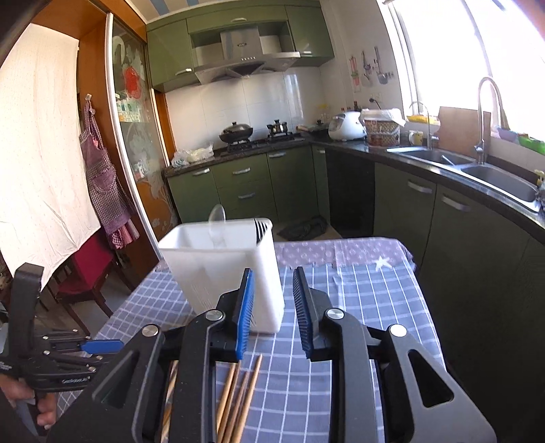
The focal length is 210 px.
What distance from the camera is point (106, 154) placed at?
0.91 meters

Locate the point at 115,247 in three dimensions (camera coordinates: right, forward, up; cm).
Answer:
(-109.7, 118.1, -16.0)

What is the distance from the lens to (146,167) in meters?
1.33

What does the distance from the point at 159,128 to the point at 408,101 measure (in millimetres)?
2083

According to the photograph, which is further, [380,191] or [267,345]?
[380,191]

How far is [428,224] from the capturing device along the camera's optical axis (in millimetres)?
635

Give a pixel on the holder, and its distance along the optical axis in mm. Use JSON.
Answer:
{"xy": [221, 269], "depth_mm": 222}

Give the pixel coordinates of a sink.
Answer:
[494, 177]

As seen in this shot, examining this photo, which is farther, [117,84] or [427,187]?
[117,84]

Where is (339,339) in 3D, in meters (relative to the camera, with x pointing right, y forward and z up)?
(0.025, 0.066, -0.042)

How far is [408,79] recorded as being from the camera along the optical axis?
100.5 centimetres

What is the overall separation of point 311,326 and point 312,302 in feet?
0.05

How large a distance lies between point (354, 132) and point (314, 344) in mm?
1516

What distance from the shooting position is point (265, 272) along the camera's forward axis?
222 mm

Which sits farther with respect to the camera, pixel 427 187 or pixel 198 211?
pixel 198 211

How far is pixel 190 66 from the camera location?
53.73 inches

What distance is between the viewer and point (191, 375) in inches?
1.86

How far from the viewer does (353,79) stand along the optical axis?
1.50 metres

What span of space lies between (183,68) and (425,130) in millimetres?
1951

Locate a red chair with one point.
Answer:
(89, 273)
